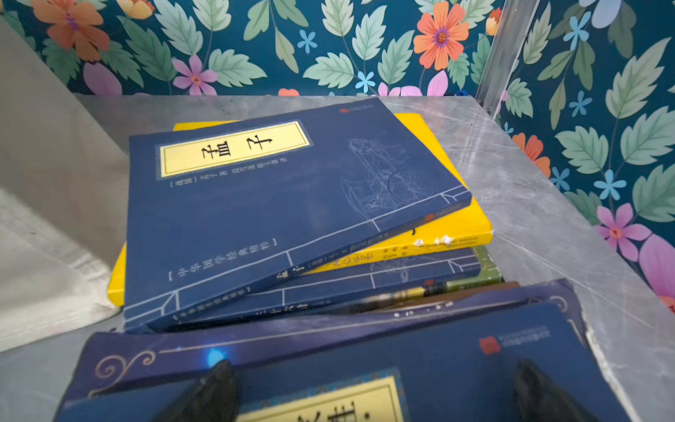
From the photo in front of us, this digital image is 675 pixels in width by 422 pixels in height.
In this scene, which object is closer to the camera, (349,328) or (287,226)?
(349,328)

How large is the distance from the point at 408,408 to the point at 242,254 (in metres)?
0.10

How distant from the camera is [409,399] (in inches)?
3.58

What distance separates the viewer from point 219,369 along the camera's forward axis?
92 mm

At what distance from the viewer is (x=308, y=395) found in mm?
94

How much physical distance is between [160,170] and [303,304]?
0.12 m

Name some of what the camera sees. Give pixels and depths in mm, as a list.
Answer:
- navy book (265, 199): 170 mm
- bright yellow book (451, 224): 165 mm

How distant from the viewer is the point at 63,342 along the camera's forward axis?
0.18 m

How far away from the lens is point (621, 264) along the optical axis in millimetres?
220

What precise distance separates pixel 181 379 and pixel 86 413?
2.5cm

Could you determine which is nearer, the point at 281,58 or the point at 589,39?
the point at 589,39

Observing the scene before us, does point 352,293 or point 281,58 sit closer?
point 352,293

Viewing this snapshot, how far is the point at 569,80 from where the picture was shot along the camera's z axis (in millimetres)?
310

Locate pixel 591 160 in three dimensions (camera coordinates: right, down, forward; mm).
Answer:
(288, -54, 287)

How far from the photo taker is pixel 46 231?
0.16m

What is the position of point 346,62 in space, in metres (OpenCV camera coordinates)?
(0.015, -0.202, 0.411)

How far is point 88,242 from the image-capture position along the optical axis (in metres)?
0.18

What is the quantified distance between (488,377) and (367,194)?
0.353ft
